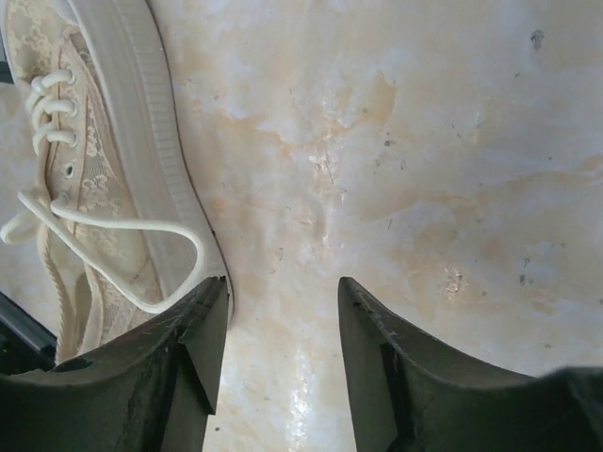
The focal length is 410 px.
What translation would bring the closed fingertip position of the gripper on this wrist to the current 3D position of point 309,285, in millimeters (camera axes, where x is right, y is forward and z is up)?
(12, 64, -10)

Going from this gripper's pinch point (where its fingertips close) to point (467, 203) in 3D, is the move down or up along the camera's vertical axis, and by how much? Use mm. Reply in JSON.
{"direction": "up", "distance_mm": 30}

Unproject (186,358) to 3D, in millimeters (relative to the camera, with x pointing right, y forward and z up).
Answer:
(-26, 89, -29)

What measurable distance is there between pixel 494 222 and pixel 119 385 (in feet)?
0.462

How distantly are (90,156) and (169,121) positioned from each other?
1.91 inches

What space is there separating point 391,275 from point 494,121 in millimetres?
76

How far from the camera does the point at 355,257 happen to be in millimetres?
192

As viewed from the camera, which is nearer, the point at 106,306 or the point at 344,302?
the point at 344,302

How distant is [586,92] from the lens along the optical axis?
130mm

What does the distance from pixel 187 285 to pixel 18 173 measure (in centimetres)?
28.2

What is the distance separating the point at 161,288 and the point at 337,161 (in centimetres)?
11.3

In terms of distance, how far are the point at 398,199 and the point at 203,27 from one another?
5.28 inches

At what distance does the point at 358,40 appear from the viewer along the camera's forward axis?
166mm

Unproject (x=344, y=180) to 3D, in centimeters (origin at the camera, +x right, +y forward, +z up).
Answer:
(1.9, 18.6, 2.1)

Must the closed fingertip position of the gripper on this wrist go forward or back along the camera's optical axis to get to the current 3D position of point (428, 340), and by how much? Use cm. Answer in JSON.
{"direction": "back", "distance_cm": 5.9}

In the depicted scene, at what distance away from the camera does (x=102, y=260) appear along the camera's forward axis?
0.201 metres

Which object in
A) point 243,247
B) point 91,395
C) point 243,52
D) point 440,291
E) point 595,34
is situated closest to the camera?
point 91,395

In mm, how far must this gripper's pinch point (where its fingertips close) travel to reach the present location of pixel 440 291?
71

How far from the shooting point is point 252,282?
0.774 ft

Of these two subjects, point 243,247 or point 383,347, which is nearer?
point 383,347

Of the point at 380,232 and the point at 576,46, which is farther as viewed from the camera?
the point at 380,232

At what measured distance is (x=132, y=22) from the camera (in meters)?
0.212

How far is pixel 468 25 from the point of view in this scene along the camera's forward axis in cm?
14.3

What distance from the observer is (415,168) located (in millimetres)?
166

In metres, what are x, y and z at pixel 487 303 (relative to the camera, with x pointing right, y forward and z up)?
(0.074, 0.163, -0.031)

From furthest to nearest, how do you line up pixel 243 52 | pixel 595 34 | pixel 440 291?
pixel 243 52 > pixel 440 291 > pixel 595 34

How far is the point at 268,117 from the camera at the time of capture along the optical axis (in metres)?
0.200
